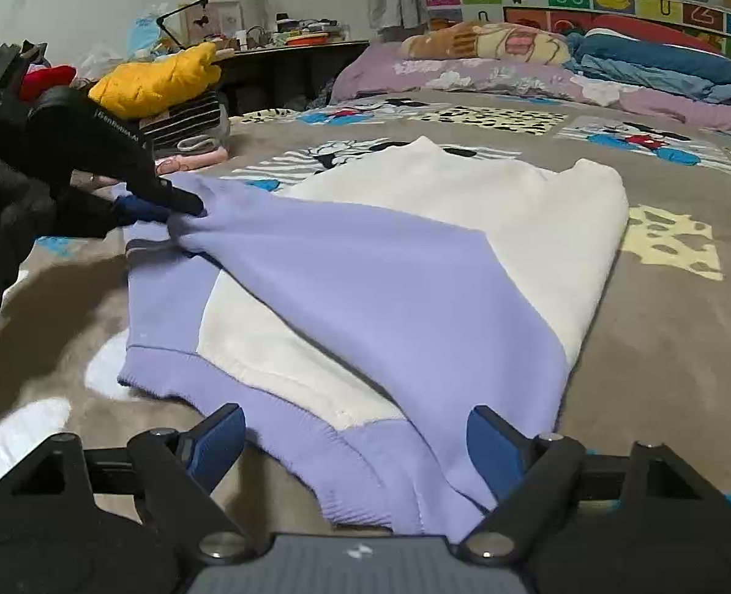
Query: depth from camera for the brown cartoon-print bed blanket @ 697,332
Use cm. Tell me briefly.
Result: The camera is 19.8 centimetres from the brown cartoon-print bed blanket @ 697,332.
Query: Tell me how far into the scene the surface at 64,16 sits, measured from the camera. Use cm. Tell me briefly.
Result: About 127.8 centimetres from the camera.
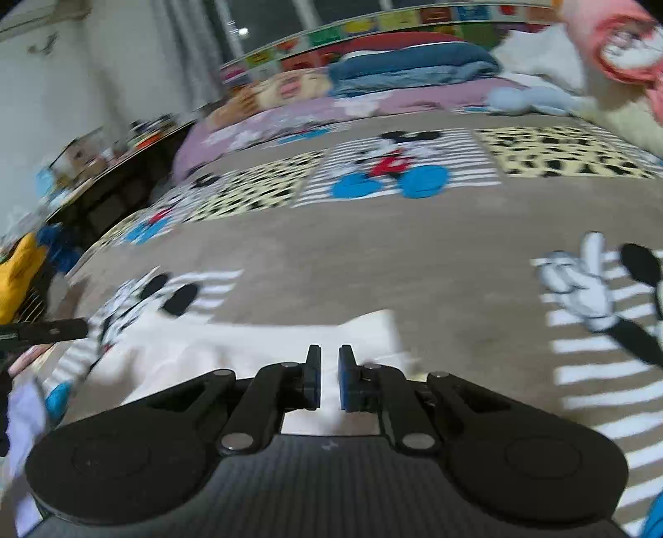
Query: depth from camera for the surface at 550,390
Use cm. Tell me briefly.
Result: The camera is 14.2 centimetres from the surface at 550,390.
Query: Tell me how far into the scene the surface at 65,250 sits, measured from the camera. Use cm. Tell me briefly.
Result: About 103.8 centimetres from the camera.
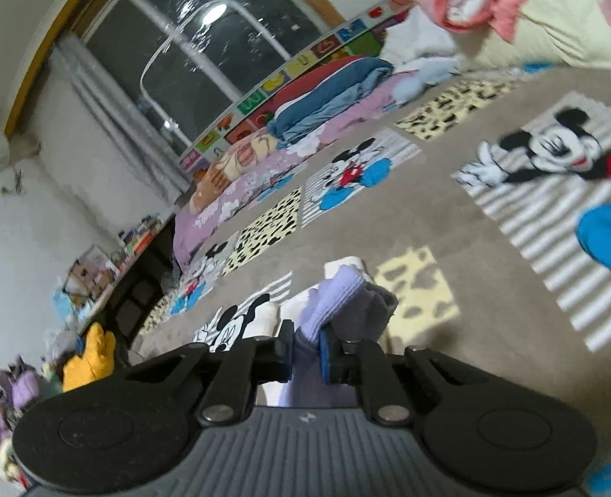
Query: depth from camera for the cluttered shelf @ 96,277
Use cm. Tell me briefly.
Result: The camera is 169.7 centimetres from the cluttered shelf @ 96,277.
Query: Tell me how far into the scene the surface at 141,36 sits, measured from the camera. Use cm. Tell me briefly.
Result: About 131.8 centimetres from the camera.
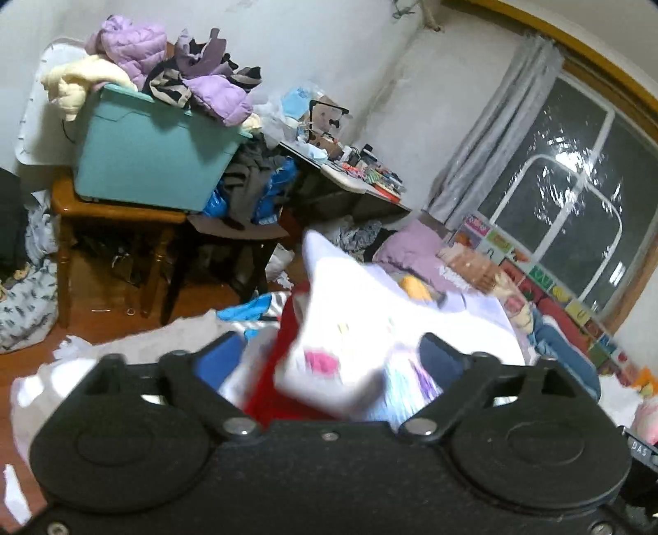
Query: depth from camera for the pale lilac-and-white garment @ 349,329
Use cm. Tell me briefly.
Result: The camera is 18.8 centimetres from the pale lilac-and-white garment @ 349,329.
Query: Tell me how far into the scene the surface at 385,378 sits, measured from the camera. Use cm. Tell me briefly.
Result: About 17.6 centimetres from the camera.
